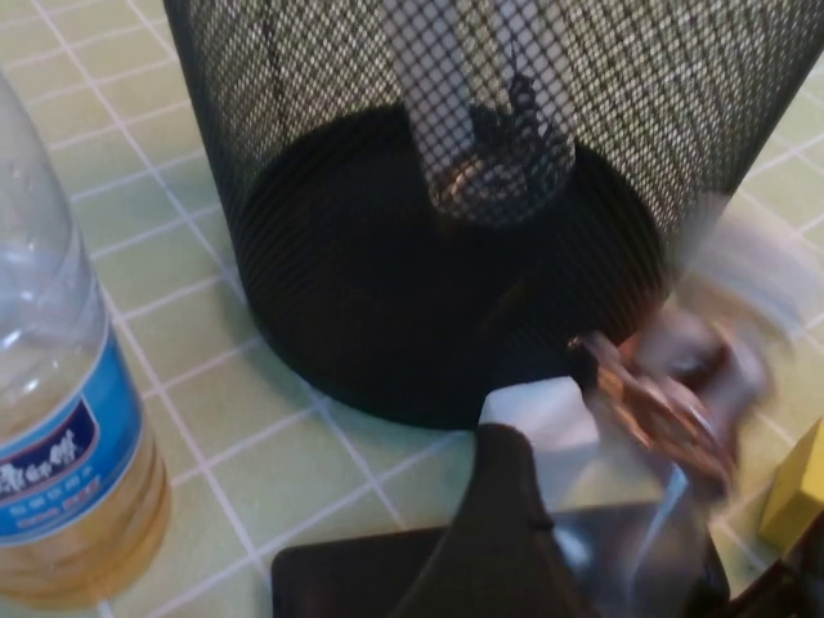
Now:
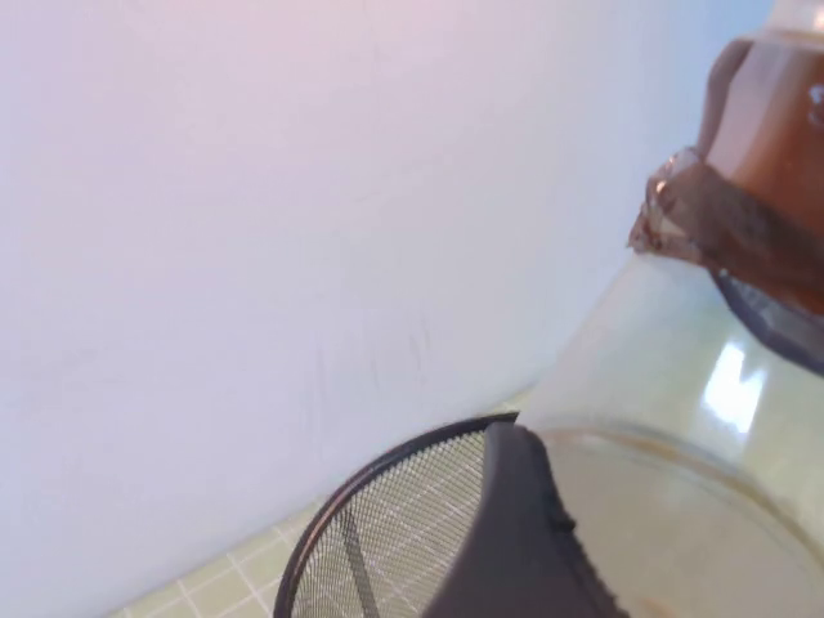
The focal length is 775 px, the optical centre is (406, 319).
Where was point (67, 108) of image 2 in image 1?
out of view
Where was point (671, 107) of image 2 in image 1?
out of view
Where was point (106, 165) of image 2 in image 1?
out of view
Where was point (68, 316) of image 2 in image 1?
out of view
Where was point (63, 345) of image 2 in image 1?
out of view
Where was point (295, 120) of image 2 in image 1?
out of view
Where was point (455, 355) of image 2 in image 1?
out of view
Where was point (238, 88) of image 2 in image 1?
out of view
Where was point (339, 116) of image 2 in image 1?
out of view
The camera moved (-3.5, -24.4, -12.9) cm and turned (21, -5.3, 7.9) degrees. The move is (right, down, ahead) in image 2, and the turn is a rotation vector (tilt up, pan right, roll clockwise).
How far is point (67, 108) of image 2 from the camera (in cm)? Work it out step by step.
In image 1: out of view, so can't triangulate
Depth by eye ~ 49.9 cm
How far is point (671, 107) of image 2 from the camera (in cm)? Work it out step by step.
In image 1: out of view, so can't triangulate
Depth by eye ~ 76.1 cm
